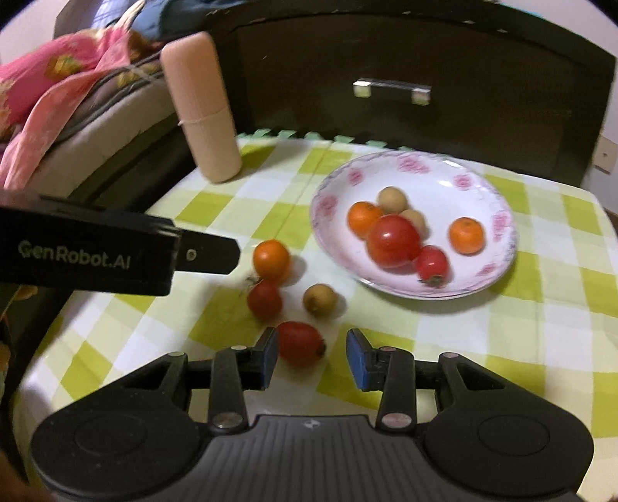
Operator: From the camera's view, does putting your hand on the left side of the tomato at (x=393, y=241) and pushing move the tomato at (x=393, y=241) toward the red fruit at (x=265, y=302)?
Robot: No
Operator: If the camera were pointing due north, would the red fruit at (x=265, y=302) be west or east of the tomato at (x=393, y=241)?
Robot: West
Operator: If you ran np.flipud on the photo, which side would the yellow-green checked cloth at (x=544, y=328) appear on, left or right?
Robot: Right
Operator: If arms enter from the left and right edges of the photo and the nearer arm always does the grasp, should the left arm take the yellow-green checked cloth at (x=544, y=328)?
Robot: No
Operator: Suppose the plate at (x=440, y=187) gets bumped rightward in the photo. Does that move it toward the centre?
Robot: No
